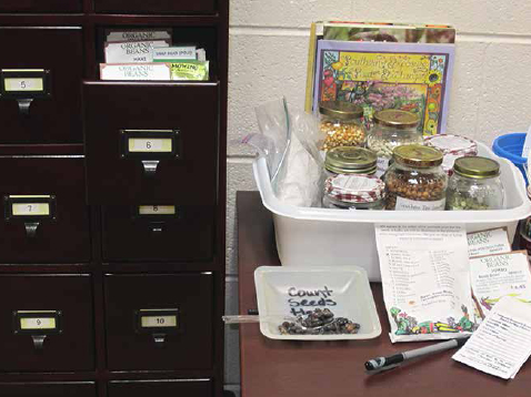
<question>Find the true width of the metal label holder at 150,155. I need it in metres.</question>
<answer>Approximately 0.08 m.</answer>
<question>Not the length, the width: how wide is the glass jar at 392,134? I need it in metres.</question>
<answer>Approximately 0.07 m.</answer>
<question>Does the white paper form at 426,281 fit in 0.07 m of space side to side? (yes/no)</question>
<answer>No.</answer>
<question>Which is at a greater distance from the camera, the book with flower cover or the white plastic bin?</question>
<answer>The book with flower cover.</answer>
